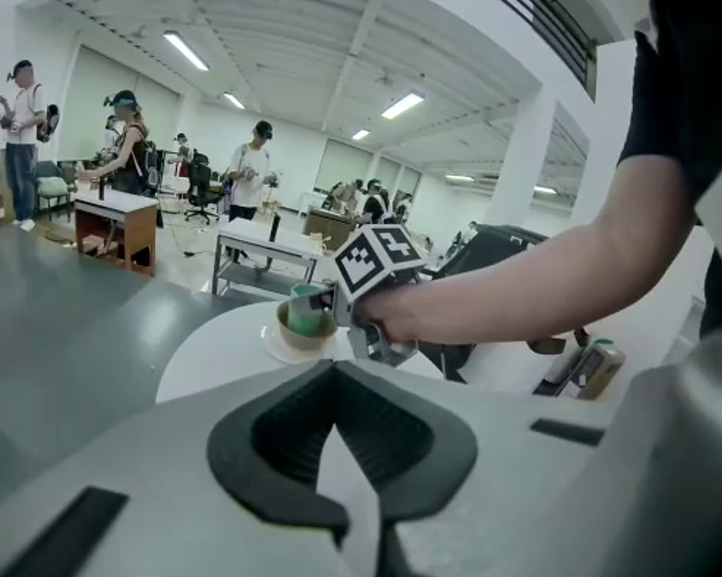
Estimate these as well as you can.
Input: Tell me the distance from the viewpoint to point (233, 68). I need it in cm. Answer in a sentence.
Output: The z-distance from the camera to point (233, 68) is 224.7 cm.
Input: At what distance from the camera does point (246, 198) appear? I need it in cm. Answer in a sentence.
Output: Point (246, 198) sits 201.1 cm from the camera.
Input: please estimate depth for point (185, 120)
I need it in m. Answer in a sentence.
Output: The z-distance from the camera to point (185, 120) is 3.531 m.
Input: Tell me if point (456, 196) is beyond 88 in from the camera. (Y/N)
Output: Y.
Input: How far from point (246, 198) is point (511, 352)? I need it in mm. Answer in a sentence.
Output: Taking depth into account, point (511, 352) and point (246, 198) are 2534 mm apart.
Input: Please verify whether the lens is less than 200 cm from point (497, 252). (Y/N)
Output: Y.
